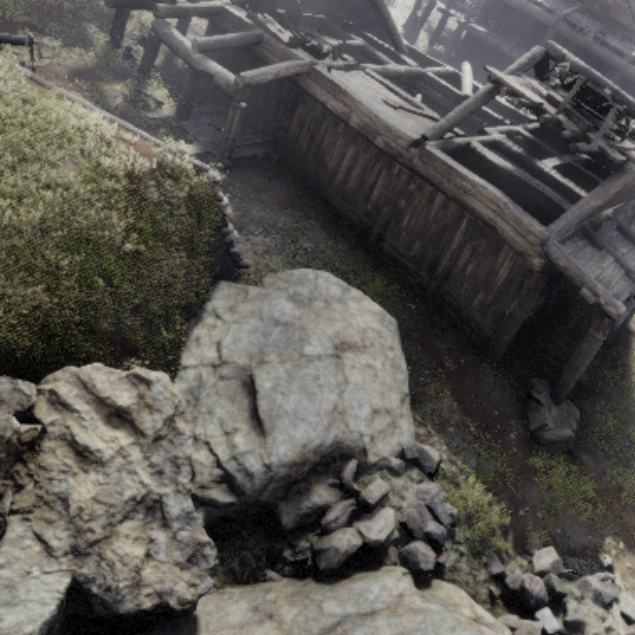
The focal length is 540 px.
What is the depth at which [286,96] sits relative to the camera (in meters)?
17.2

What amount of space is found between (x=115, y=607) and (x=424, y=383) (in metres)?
8.07

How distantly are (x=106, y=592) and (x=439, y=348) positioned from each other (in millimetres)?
9451

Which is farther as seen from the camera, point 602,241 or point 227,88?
point 227,88

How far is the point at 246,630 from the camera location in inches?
311

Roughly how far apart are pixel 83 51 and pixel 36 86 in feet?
28.7

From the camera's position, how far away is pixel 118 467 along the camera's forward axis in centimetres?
789

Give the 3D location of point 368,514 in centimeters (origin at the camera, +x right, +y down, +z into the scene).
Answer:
(98, 350, 977)

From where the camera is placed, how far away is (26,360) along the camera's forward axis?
28.3ft

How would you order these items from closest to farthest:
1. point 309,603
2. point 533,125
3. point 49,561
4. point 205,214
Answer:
point 49,561 < point 309,603 < point 205,214 < point 533,125

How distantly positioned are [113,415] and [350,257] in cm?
905

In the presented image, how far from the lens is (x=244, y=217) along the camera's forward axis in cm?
1555

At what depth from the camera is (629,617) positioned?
32.6 ft

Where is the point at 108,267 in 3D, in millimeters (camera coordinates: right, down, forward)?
(-3424, -865, 9587)

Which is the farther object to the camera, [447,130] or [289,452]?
[447,130]

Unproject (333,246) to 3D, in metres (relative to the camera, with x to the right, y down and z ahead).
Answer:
(0.55, -2.14, 15.91)

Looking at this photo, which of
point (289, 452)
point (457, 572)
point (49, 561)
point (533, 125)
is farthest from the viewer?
point (533, 125)

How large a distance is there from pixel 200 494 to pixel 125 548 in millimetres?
1892

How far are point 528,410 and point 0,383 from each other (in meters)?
11.2

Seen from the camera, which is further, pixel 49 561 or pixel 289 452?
pixel 289 452

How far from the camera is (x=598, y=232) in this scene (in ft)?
46.3

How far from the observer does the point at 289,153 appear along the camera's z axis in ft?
58.6

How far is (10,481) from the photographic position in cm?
737
